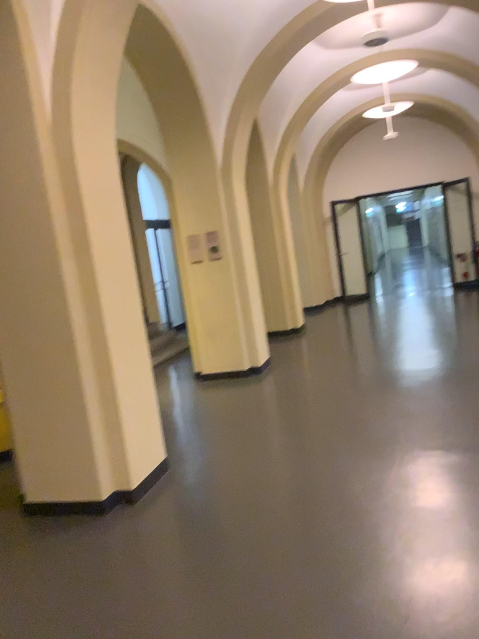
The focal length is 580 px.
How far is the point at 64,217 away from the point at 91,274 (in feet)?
1.20

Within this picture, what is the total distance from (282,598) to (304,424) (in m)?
2.22

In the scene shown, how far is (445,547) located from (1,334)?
2.73 m

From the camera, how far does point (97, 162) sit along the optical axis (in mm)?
3537

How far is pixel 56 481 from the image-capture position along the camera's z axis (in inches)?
142

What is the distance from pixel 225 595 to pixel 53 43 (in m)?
3.01

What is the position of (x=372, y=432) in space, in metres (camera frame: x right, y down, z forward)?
(0.95, 0.81, 4.18)

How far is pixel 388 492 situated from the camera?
3.21 meters

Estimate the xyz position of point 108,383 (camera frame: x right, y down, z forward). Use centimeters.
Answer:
(-80, 39, 354)

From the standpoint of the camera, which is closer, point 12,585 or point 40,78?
point 12,585

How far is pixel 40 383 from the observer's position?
354 centimetres

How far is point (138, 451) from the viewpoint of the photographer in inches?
147

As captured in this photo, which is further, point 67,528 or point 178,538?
point 67,528

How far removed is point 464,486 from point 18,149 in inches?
123

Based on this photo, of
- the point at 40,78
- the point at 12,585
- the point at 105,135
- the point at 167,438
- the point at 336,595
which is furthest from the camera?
the point at 167,438

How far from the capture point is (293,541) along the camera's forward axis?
9.31 ft

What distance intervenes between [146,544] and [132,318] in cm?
135

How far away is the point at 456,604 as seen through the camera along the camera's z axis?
7.33 feet

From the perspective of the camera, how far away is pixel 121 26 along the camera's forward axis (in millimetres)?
3415

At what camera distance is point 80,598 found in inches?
103

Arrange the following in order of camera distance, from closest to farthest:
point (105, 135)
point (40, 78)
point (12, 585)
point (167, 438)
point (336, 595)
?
point (336, 595) < point (12, 585) < point (40, 78) < point (105, 135) < point (167, 438)

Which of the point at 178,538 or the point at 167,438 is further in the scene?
the point at 167,438

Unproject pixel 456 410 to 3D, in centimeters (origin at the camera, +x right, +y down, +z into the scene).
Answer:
(162, 68, 437)
